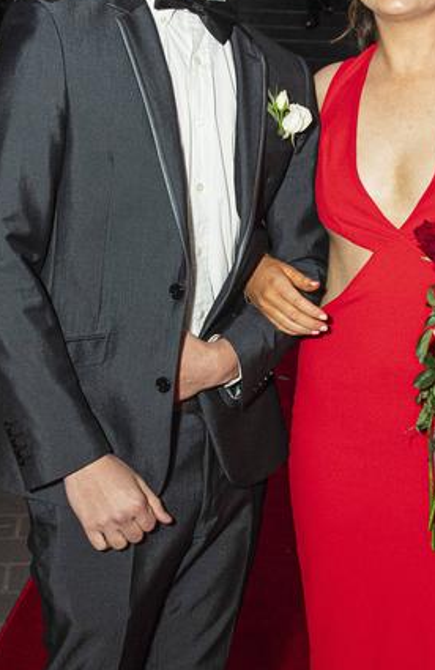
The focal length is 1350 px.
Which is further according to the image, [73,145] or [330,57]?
[330,57]

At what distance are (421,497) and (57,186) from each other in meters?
0.95

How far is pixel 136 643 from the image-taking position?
104 inches

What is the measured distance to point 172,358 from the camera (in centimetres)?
253

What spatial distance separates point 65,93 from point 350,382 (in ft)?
2.70

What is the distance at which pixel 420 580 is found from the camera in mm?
2697

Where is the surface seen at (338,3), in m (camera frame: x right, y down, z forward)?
(1.42, -3.89, 15.93)

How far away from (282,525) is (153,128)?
157 inches

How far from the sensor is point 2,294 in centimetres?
238

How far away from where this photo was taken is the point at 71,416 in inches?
94.7

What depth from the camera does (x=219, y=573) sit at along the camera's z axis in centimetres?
280

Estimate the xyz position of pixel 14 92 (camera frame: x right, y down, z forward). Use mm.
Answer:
(-358, -430, 2415)

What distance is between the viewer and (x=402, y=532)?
8.89 feet

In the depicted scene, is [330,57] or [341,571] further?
[330,57]

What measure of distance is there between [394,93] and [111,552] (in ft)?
3.74

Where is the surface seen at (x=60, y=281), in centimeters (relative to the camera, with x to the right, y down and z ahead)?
(-29, -10, 251)

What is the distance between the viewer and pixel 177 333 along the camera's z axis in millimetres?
2525

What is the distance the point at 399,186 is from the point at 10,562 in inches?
135

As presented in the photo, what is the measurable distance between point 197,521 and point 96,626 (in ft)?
0.96

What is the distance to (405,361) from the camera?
8.90ft

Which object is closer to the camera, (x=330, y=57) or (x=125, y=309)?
(x=125, y=309)
